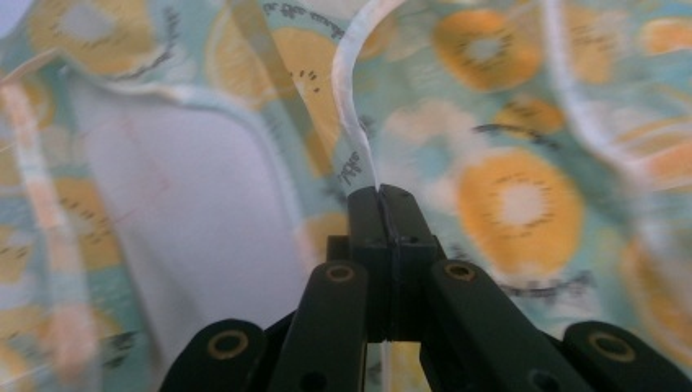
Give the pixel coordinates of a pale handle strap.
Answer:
[345, 97]

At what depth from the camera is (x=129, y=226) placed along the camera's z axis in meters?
0.13

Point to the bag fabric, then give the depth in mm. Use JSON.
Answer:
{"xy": [506, 196], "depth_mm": 128}

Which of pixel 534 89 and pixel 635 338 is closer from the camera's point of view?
pixel 635 338

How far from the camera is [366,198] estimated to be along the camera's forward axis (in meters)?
0.11

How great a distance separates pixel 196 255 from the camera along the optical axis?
0.414ft

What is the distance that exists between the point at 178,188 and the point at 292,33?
79mm

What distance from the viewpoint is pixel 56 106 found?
149mm

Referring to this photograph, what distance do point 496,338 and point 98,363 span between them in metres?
0.12

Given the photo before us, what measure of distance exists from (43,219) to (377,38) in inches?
5.82

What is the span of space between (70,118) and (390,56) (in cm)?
13.5

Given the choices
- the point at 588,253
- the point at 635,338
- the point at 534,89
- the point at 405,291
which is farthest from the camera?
the point at 534,89

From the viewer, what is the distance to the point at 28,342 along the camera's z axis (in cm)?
11.5

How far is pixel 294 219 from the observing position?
0.13 meters

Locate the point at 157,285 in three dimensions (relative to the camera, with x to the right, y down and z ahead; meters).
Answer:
(-0.066, 0.031, 0.123)

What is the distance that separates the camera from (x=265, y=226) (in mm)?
129

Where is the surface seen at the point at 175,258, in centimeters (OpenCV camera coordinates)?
(-6.1, 2.3, 12.6)

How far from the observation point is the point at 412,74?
14.2 cm

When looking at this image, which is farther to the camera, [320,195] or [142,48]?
[142,48]
